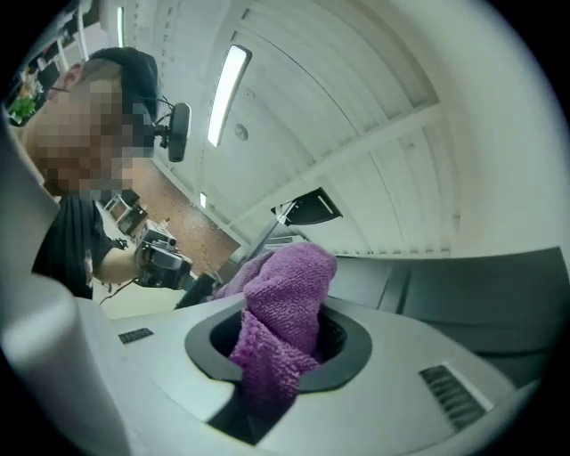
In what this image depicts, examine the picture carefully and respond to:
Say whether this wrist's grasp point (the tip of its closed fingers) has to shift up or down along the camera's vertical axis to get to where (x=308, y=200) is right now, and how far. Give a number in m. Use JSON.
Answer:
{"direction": "up", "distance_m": 0.123}

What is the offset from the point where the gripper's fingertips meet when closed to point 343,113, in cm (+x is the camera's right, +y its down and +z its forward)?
(53.7, -102.2, 80.1)

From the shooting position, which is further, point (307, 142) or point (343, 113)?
point (307, 142)

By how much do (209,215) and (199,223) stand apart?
441mm

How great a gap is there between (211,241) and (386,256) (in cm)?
513.3

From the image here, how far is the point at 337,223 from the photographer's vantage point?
2.023 metres

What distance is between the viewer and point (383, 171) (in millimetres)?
1083

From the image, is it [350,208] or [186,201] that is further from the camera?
[186,201]

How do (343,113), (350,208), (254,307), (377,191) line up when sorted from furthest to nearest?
(350,208), (377,191), (343,113), (254,307)

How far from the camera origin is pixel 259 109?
49.12 inches

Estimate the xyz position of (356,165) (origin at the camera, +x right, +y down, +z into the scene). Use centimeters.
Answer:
(75.9, -61.5, 120.4)

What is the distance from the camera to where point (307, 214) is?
0.419 meters

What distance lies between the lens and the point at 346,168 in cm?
130.5

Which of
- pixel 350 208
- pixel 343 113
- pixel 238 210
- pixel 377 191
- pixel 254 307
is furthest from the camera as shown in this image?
pixel 238 210

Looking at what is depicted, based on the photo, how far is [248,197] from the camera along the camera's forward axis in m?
2.926

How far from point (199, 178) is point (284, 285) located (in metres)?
4.408

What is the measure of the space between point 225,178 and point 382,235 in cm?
314.4

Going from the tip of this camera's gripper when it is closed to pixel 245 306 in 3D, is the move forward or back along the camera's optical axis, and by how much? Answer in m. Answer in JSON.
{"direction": "back", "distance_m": 0.032}

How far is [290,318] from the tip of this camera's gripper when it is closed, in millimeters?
45

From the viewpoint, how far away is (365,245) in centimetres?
202.3

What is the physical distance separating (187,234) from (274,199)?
3.783 metres

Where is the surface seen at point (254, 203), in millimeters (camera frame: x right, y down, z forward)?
(-625, -502, 2993)

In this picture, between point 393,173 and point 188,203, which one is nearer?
point 393,173

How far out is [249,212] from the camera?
3.202 metres

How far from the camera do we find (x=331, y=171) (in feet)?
4.687

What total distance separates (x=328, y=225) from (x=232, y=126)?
2129mm

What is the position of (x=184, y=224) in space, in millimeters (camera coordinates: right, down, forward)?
(-3390, -28, 4130)
